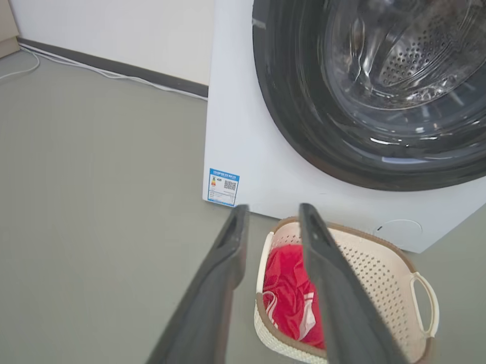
What would you say the width of the blue-bordered label is? The real width of the blue-bordered label is roughly 7.5 cm.
What is the depth value of the basket? From the look of it, the basket is 52.9 cm from the camera.
Could you estimate how far the white washing machine is from the camera? From the viewpoint of this photo, the white washing machine is 45.0 cm away.
